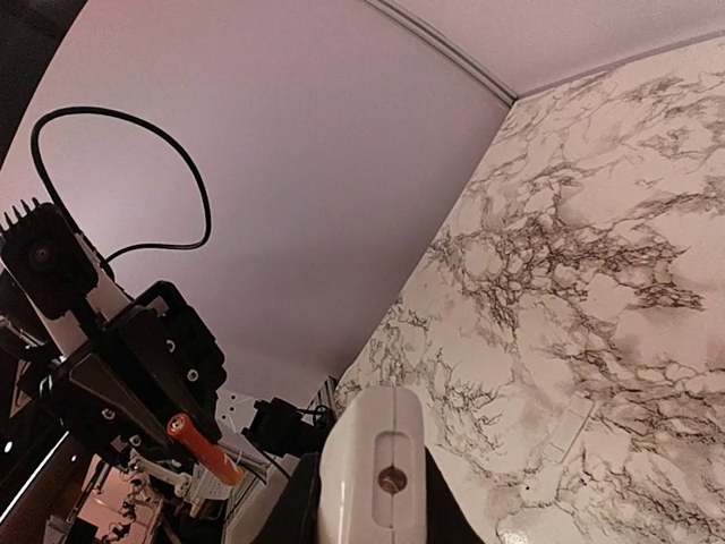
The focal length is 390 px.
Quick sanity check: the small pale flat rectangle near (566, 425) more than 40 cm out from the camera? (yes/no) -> no
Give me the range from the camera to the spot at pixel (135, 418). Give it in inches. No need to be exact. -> 5 in
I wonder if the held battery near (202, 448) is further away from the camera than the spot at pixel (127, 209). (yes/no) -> no
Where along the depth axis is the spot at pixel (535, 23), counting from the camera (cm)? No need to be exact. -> 50 cm
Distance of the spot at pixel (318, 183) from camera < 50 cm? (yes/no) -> no
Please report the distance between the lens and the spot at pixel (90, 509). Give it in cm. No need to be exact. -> 259 cm
